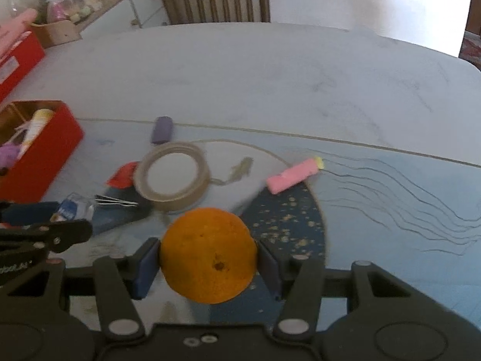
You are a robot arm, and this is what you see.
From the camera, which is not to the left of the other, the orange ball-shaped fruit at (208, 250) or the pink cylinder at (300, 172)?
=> the pink cylinder
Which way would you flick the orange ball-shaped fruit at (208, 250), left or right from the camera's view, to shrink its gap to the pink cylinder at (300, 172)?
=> right
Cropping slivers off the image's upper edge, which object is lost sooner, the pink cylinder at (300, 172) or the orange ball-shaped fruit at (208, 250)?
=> the pink cylinder
